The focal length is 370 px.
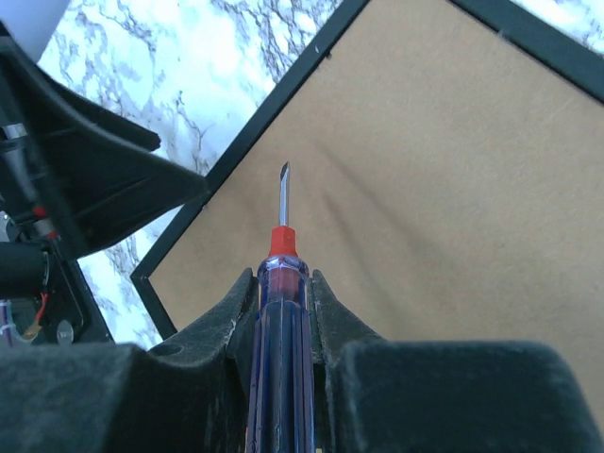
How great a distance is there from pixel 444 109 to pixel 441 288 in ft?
0.342

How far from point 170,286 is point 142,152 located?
0.503 feet

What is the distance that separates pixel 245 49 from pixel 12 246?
12.57 inches

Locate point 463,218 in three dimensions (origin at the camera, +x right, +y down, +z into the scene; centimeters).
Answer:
(8.9, -0.6, 20.7)

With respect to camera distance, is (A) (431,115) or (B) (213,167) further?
(B) (213,167)

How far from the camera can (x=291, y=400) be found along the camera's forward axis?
3.65 inches

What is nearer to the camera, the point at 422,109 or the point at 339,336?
the point at 339,336

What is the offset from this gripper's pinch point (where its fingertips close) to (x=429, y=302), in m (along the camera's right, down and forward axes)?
(0.078, 0.023, 0.064)

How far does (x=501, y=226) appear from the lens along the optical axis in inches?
7.77

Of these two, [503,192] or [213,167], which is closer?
[503,192]

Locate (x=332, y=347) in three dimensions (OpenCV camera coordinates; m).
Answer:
(0.006, 0.024, 0.074)

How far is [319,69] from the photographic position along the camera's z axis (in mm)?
257

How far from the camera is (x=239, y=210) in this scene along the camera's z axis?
0.933ft

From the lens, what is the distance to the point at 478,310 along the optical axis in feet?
0.657

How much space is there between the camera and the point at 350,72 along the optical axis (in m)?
0.246

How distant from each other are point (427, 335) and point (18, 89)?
0.757ft

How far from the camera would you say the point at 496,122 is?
201mm

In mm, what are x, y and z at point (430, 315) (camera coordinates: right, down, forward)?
(72, 50, 212)

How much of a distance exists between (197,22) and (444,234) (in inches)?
11.44

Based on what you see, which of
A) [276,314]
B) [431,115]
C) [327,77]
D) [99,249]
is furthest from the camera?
[327,77]

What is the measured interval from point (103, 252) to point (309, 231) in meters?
0.248

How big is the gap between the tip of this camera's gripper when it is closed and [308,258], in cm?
10.4

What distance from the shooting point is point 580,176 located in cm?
18.2

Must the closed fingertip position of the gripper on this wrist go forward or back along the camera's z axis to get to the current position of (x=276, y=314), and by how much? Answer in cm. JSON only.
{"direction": "back", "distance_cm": 3.4}

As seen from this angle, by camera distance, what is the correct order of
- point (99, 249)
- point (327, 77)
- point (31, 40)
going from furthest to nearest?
1. point (31, 40)
2. point (327, 77)
3. point (99, 249)

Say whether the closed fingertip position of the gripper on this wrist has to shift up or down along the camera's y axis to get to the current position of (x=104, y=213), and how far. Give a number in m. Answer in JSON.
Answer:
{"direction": "up", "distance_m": 0.028}

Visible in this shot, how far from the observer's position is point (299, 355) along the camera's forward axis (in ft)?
0.340
